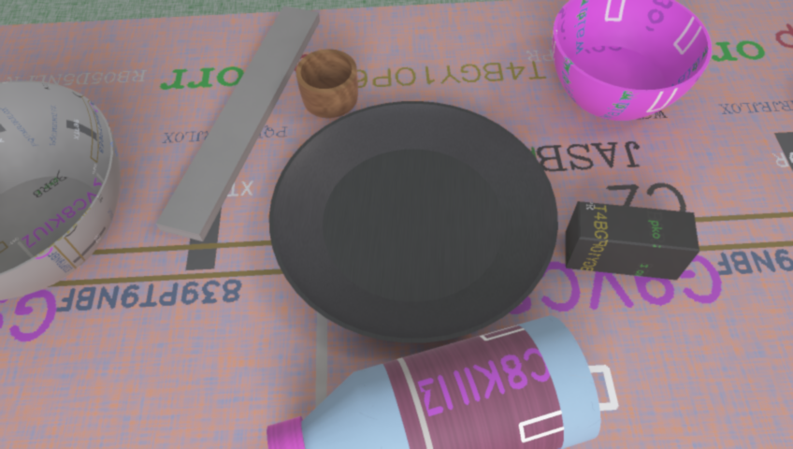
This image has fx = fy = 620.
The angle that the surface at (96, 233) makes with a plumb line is 21 deg.
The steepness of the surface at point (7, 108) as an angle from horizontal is 74 deg.
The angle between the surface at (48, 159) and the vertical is 37 deg.
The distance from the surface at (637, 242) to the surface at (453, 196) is 0.096 meters.
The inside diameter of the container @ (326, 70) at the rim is 0.029 meters.
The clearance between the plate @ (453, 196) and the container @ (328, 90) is 0.012 meters.
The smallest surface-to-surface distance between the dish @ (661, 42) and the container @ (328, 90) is 0.112 meters.
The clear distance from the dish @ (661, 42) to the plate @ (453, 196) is 0.045 meters.
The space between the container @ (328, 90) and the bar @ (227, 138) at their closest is 0.013 meters.
